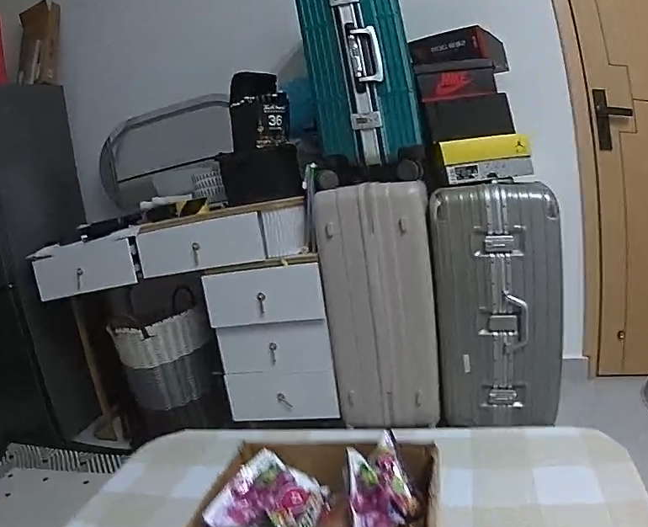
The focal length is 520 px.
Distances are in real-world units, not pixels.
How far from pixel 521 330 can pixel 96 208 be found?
66.19 inches

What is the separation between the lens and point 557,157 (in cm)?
170.5

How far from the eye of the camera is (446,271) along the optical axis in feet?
4.500

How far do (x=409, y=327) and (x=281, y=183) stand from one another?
54.7 centimetres

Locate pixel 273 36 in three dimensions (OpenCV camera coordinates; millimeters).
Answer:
(-168, -862, 1804)

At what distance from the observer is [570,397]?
5.266 feet

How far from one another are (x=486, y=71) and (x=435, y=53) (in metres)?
0.160

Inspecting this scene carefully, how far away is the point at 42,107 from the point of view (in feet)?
5.993

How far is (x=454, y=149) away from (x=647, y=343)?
3.611ft

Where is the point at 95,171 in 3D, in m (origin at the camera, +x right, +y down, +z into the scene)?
(-0.928, -0.431, 2.009)

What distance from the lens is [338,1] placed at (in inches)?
55.37

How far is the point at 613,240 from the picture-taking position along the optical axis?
169.4 centimetres

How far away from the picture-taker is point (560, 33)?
1624mm

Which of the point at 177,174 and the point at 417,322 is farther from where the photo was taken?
the point at 177,174

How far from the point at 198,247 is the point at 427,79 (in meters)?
0.839

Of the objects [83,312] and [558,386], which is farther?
[83,312]

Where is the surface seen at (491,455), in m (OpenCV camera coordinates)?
(0.200, 0.214, 0.555)

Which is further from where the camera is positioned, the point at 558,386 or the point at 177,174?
the point at 177,174

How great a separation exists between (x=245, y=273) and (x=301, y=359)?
0.309 metres

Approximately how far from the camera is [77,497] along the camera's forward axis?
4.296ft

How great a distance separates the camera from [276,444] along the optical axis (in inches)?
18.08
